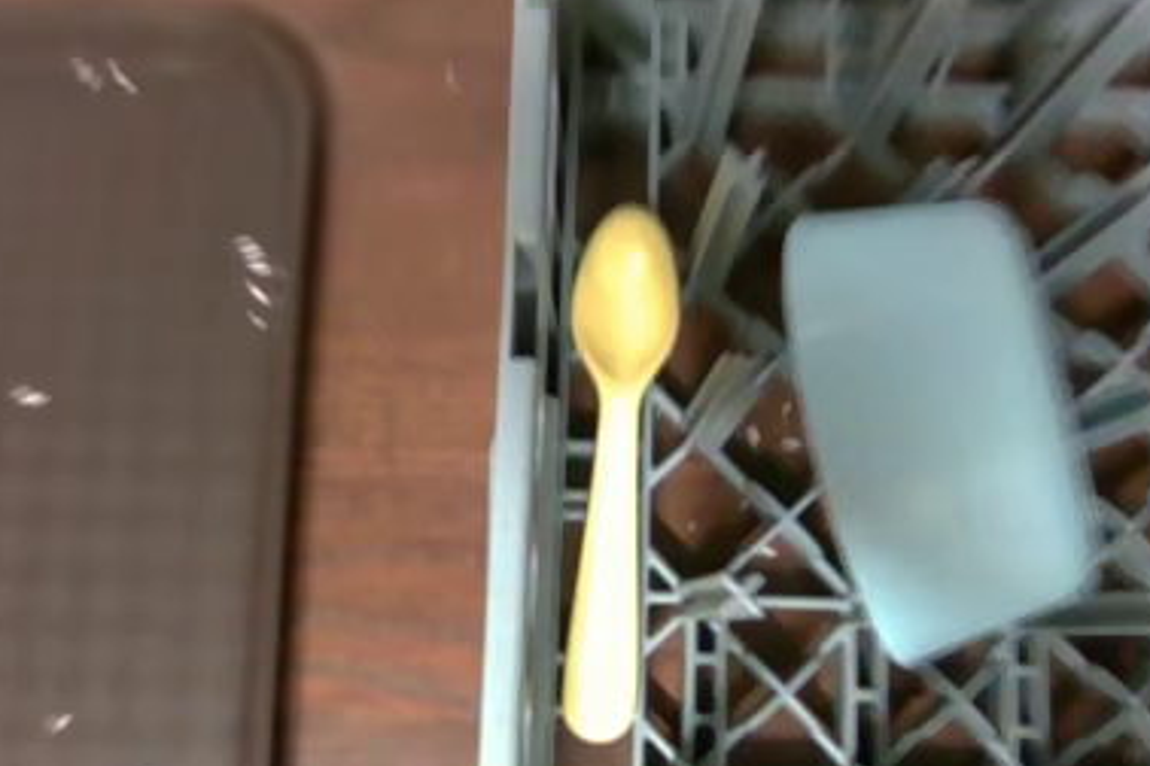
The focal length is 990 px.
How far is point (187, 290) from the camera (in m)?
0.340
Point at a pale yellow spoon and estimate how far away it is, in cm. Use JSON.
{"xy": [628, 275], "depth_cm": 29.8}
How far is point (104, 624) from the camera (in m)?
0.323
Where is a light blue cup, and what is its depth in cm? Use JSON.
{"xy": [917, 323], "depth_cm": 21.3}
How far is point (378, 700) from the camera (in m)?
0.322
